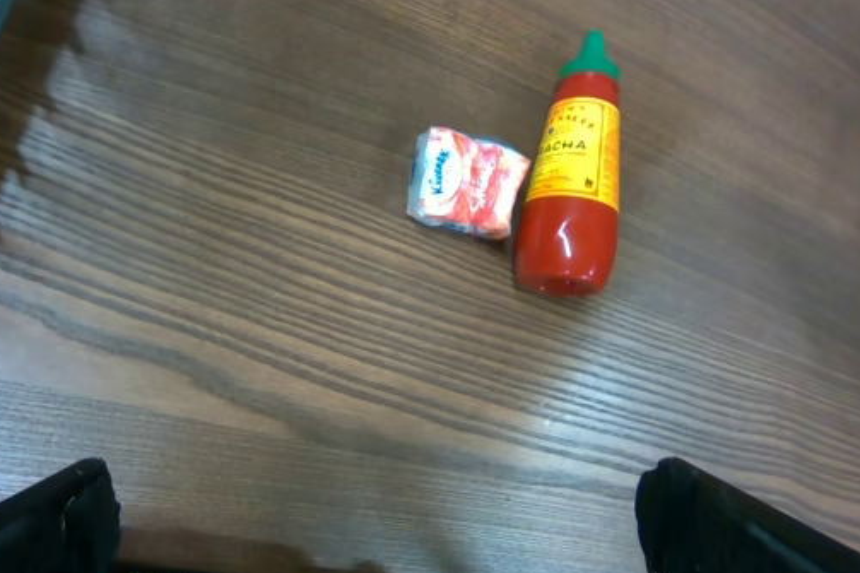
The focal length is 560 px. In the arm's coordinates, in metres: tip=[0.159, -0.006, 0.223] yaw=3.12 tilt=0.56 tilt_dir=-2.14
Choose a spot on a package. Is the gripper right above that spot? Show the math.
Package: at (471, 170)
Spot straight below the gripper: (254, 353)
Error right in the picture ≈ 0.123 m
Error up in the picture ≈ 0.111 m
Picture right, in the arm's axes = (cos(yaw), sin(yaw)) = (cos(3.12), sin(3.12)) = (-1.000, 0.022)
Picture up, in the arm's axes = (-sin(yaw), cos(yaw)) = (-0.022, -1.000)
Move = error right × picture right + error up × picture up = 0.123 × (-1.000, 0.022) + 0.111 × (-0.022, -1.000) = (-0.125, -0.108) m
New position = tip + move = (0.159, -0.006) + (-0.125, -0.108) = (0.034, -0.114) m
Distance to move = √((-0.125)² + (-0.108)²) = 0.165 m
Lined up (within 0.02 m)? 0.165 ≥ 0.02, so no
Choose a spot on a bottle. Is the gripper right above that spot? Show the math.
Bottle: at (565, 248)
Spot straight below the gripper: (254, 353)
Error right in the picture ≈ 0.178 m
Error up in the picture ≈ 0.064 m
Picture right, in the arm's axes = (cos(yaw), sin(yaw)) = (cos(3.12), sin(3.12)) = (-1.000, 0.022)
Picture up, in the arm's axes = (-sin(yaw), cos(yaw)) = (-0.022, -1.000)
Move = error right × picture right + error up × picture up = 0.178 × (-1.000, 0.022) + 0.064 × (-0.022, -1.000) = (-0.179, -0.060) m
New position = tip + move = (0.159, -0.006) + (-0.179, -0.060) = (-0.020, -0.066) m
Distance to move = √((-0.179)² + (-0.060)²) = 0.189 m
Lined up (within 0.02 m)? 0.189 ≥ 0.02, so no
